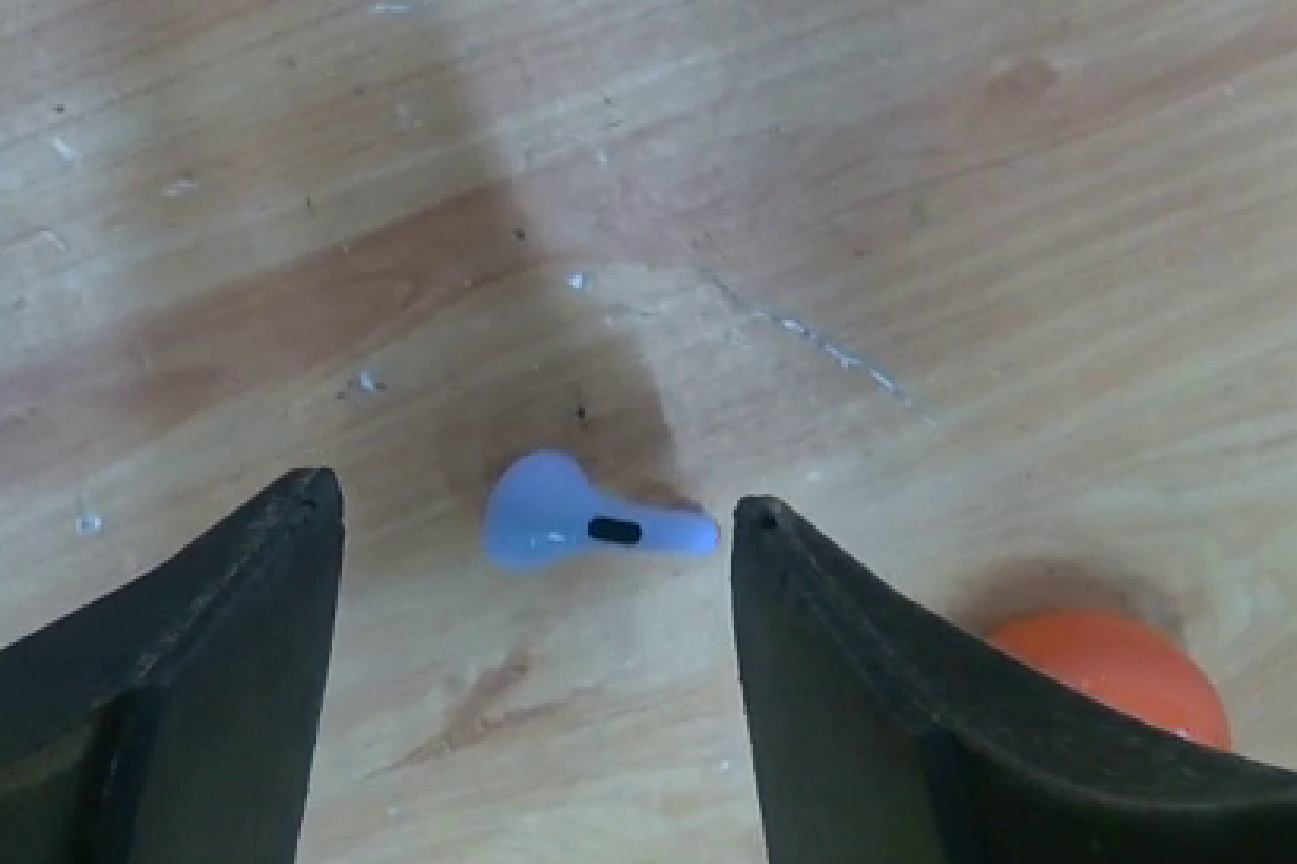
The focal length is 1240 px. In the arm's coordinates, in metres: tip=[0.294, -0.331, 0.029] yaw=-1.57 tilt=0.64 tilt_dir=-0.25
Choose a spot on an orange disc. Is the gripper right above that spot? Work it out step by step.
Orange disc: at (1121, 663)
Where the gripper would land: (506, 469)
Gap right in the image: about 0.085 m
Gap up in the image: about -0.027 m
Image right, in the arm's axes = (cos(yaw), sin(yaw)) = (cos(-1.57), sin(-1.57)) = (0.001, -1.000)
Image up, in the arm's axes = (-sin(yaw), cos(yaw)) = (1.000, 0.001)
Move = gap right * image right + gap up * image up = 0.085 * (0.001, -1.000) + (-0.027) * (1.000, 0.001) = (-0.027, -0.085) m
Target = tip + move = (0.294, -0.331) + (-0.027, -0.085) = (0.267, -0.416) m
Length of the move = sqrt((-0.027)^2 + (-0.085)^2) = 0.089 m
Lined up (within 0.02 m)? 0.089 >= 0.02, so no
